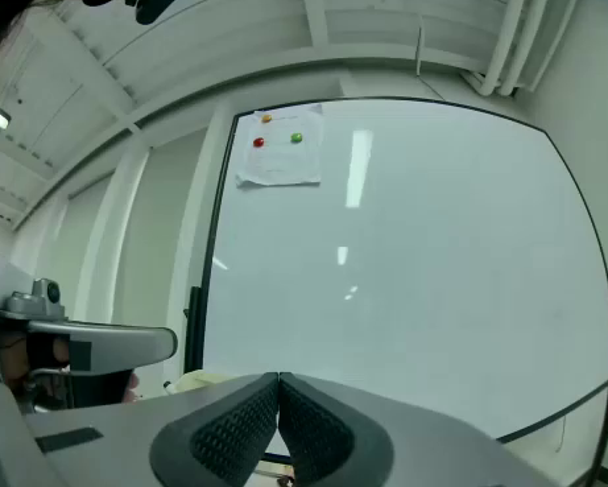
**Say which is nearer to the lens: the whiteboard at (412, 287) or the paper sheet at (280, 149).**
whiteboard

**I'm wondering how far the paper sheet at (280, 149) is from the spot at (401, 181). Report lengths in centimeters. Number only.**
30.5

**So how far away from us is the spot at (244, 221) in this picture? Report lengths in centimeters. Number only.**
42.7

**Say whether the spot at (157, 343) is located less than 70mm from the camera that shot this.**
no

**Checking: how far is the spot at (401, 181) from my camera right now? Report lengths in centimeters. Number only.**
42.6

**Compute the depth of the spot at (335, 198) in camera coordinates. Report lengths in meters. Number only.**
0.423

